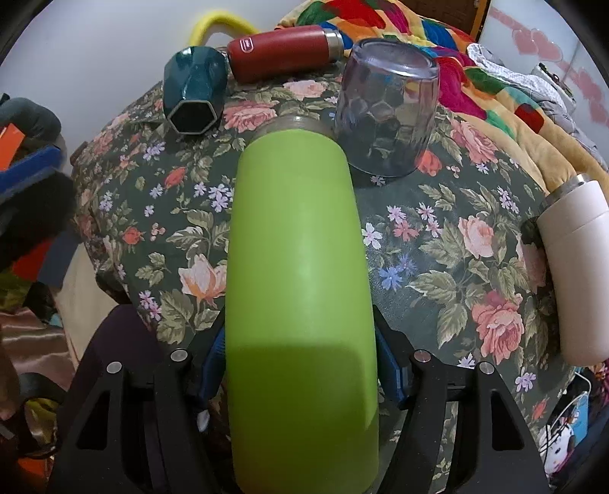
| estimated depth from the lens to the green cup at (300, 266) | 7.8 cm. |
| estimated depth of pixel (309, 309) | 7.3 cm. |
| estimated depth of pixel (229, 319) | 8.3 cm. |
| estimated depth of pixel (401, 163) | 14.6 cm. |
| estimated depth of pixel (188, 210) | 16.3 cm. |
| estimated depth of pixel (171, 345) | 13.1 cm. |
